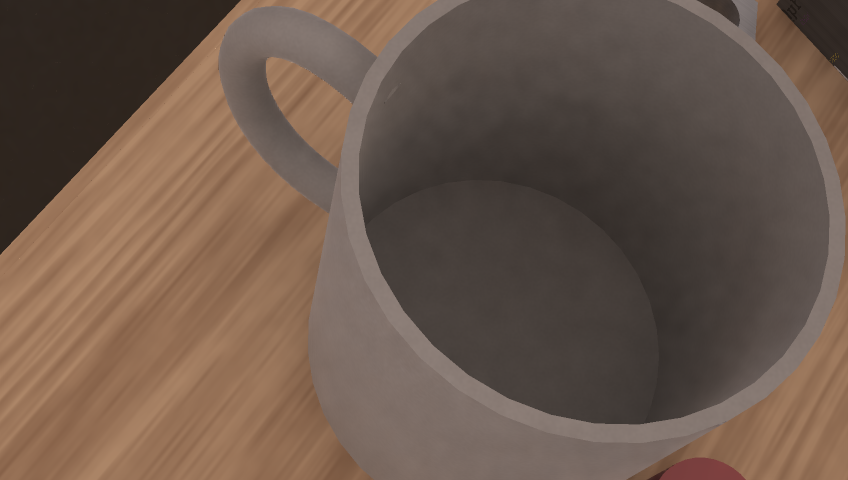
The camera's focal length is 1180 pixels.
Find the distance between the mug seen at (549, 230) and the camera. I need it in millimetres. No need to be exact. 300
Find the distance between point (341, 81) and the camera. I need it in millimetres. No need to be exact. 220
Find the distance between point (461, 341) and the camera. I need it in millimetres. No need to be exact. 285
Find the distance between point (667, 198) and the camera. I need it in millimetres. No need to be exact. 270
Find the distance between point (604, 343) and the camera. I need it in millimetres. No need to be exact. 291
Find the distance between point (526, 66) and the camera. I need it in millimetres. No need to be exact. 248
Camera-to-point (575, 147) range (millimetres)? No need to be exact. 278
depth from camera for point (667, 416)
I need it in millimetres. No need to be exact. 263
